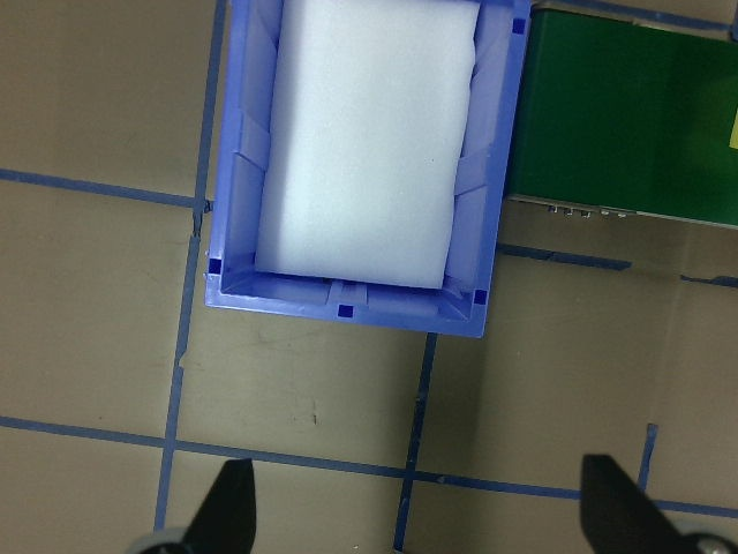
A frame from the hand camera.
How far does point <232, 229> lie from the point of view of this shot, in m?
That's 0.382 m.
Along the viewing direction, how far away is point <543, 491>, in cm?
Estimated at 53.3 cm.
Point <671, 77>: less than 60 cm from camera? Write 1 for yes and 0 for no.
1
